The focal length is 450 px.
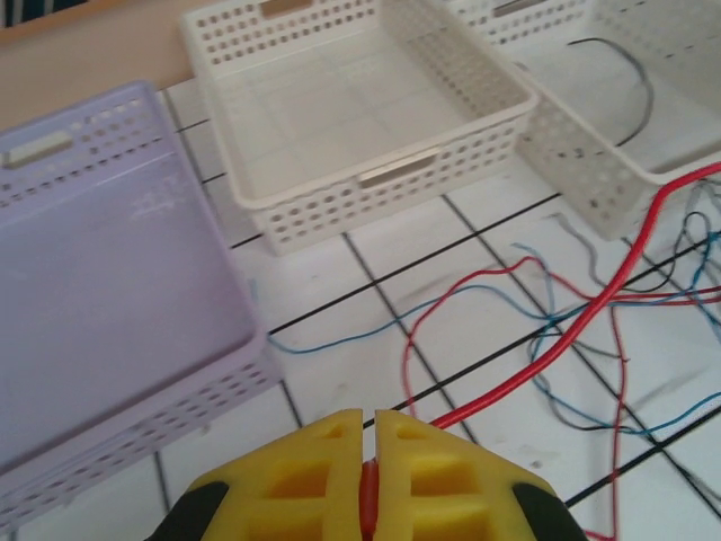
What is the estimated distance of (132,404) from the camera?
1.093ft

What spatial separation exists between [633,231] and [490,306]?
140 millimetres

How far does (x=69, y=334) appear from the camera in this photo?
372 mm

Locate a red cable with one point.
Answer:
(563, 338)

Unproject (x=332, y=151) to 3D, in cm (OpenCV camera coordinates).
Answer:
(-2.6, -12.5, 46.0)

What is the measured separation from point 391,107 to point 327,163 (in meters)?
0.105

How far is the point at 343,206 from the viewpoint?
368mm

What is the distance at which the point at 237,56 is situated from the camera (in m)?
0.550

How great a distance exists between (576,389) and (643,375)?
0.156 ft

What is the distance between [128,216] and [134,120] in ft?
0.325

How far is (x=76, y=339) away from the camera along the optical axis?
1.209 feet

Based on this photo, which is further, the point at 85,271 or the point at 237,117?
the point at 237,117

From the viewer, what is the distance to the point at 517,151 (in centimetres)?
43.0

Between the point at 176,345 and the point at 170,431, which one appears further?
the point at 176,345

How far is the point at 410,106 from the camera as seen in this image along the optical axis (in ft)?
1.594

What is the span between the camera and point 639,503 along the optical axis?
0.263 m

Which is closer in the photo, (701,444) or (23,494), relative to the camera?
(23,494)

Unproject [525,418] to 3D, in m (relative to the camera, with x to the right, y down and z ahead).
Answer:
(0.112, 0.097, 0.297)
